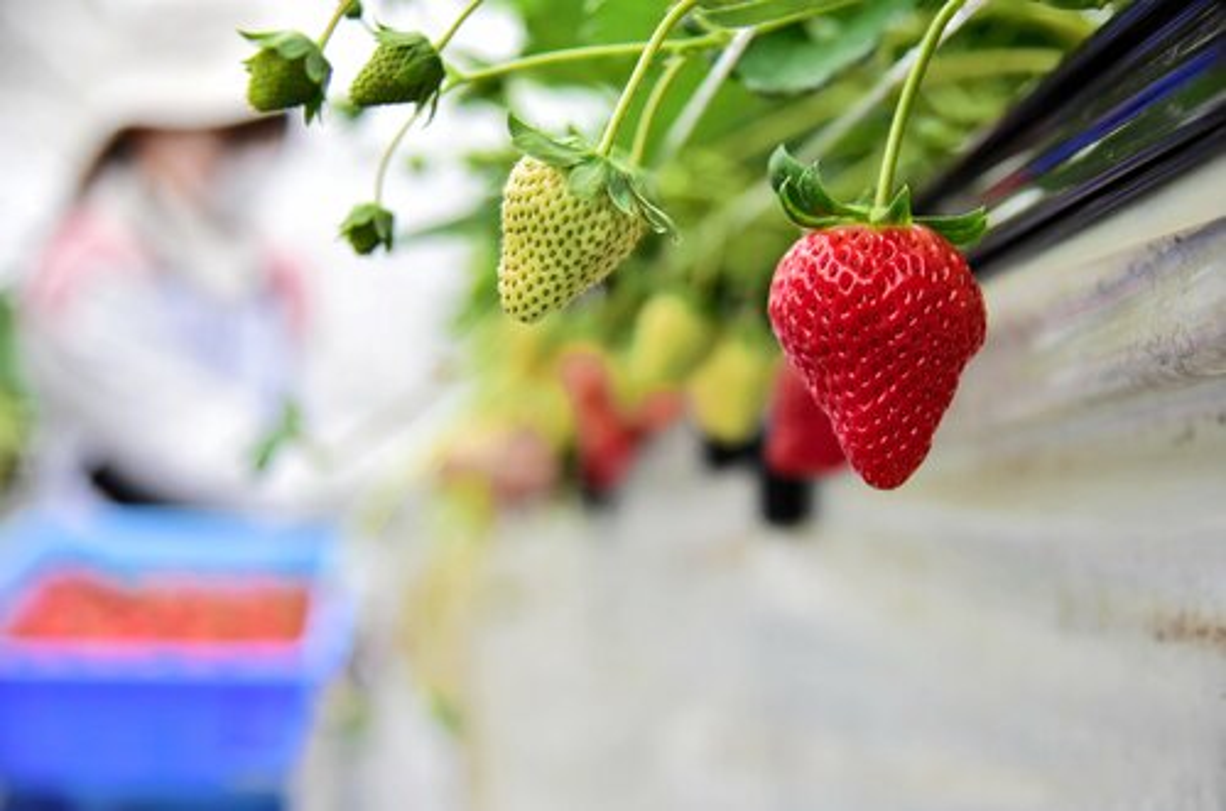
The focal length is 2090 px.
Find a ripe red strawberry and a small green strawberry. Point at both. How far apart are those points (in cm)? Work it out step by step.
Ripe red strawberry: pixel (876, 319), depth ~ 36.1 cm
Small green strawberry: pixel (565, 224), depth ~ 35.3 cm
Gap in the image plane ~ 5.6 cm
Depth gap = 36.1 - 35.3 = 0.8 cm
Distance = sqrt(gap in the image plane**2 + depth gap**2) = sqrt(5.6**2 + 0.8**2) = 5.7 cm
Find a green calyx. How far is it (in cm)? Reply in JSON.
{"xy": [837, 214], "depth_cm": 36.3}
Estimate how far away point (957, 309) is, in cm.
36.0
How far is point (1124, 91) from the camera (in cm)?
36.0
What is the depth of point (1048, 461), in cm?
50.2
